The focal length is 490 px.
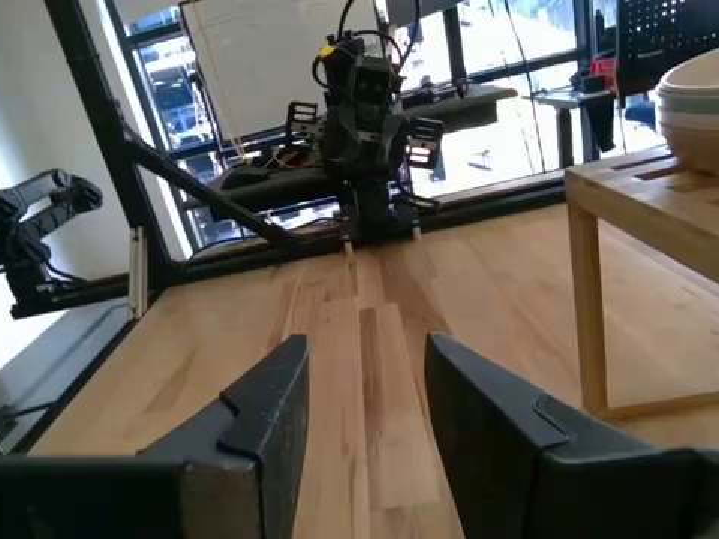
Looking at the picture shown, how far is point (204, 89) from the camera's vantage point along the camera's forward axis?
129.44 inches

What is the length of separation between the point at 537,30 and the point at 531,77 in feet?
1.027

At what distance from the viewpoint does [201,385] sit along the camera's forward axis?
47.2 cm

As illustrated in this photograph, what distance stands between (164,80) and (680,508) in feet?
12.736

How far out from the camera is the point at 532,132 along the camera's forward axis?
9.870 feet

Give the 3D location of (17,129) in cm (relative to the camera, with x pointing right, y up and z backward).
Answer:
(-231.1, 94.7, -308.9)

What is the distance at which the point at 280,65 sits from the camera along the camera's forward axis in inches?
126.26

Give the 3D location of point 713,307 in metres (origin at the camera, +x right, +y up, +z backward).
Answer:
(0.294, -0.032, -0.425)

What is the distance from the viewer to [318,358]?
47.8 cm

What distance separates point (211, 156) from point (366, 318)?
131.87 inches

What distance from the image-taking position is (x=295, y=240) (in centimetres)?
76.3

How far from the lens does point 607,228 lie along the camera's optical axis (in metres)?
0.624

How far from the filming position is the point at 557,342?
42.3 cm

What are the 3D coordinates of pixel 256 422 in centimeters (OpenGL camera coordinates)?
(-1.4, -2.0, -6.4)

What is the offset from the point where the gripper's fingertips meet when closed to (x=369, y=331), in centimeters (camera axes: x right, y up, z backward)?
(0.7, -4.5, -39.6)

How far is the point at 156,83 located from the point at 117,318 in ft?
10.575

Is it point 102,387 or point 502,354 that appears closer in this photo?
point 502,354

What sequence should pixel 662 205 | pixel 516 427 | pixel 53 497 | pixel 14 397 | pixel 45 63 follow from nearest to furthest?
pixel 53 497 → pixel 516 427 → pixel 662 205 → pixel 14 397 → pixel 45 63

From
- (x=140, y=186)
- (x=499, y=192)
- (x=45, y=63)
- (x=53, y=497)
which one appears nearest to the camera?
(x=53, y=497)

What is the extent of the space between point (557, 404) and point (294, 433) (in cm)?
4.0

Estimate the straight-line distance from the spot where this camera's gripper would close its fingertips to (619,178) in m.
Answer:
0.196

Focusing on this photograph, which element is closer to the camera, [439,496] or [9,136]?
[439,496]

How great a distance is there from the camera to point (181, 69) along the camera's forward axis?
3355mm

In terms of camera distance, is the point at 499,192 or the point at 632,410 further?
the point at 499,192

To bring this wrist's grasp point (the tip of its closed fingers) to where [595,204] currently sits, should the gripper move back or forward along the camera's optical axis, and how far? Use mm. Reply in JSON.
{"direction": "forward", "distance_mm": 144}

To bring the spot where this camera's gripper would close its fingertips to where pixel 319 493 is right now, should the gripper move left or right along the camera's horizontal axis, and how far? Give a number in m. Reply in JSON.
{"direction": "left", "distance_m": 0.029}

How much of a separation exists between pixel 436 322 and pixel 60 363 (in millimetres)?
2872
